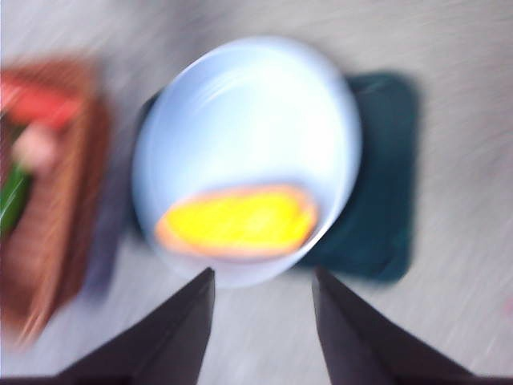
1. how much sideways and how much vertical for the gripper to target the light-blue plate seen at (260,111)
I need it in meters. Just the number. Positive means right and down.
(-0.002, -0.022)
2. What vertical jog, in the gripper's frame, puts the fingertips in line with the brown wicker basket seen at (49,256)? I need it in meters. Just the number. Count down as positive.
0.096
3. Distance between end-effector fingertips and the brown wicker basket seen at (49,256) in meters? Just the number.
0.273
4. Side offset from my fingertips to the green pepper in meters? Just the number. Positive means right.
-0.273
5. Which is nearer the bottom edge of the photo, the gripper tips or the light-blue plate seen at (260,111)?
the gripper tips
